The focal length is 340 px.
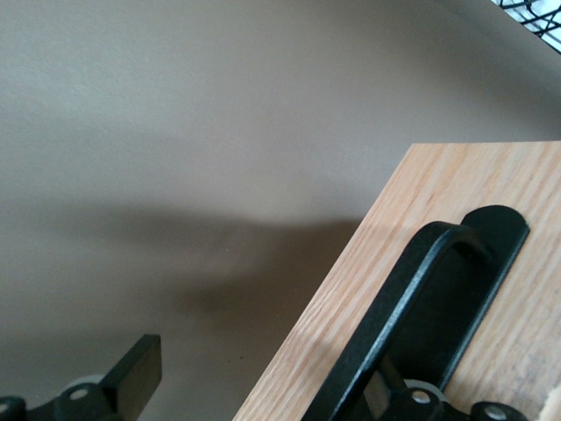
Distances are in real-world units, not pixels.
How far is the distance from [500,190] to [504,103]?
1.431ft

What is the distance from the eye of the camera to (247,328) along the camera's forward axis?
1.269 feet

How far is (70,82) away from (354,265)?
0.268m

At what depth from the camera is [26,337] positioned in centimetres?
29.3

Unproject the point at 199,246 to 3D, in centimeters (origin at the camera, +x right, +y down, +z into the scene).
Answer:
(-8.5, 3.1, 34.7)

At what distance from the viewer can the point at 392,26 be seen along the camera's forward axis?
40.2 centimetres

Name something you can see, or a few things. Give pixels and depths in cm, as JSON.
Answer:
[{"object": "handle", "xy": [413, 298], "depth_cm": 12.8}]

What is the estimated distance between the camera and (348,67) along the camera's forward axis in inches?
15.19

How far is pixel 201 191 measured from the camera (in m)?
0.338

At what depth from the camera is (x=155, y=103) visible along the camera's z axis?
306 mm

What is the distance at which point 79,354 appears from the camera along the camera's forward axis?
0.314m

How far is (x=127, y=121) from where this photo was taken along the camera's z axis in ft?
0.981

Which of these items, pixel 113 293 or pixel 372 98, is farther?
pixel 372 98

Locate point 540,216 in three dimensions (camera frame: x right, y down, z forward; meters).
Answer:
(0.116, 0.000, 0.153)

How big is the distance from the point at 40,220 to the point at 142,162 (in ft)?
0.312

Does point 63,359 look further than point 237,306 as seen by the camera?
No

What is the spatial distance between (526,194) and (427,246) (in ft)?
0.228

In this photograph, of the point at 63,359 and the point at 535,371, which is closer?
the point at 535,371
